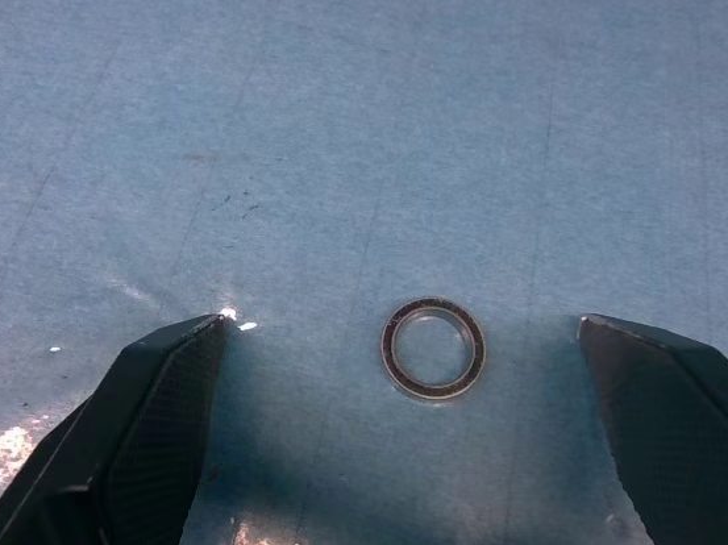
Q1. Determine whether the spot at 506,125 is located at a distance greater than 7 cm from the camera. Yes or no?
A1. Yes

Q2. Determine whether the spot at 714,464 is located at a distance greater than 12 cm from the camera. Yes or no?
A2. No

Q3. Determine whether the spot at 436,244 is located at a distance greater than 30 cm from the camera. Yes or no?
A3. No

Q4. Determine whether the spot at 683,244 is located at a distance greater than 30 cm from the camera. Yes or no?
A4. No

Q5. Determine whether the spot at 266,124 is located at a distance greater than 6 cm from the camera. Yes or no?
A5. Yes

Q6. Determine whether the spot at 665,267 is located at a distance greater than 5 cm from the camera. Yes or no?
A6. Yes

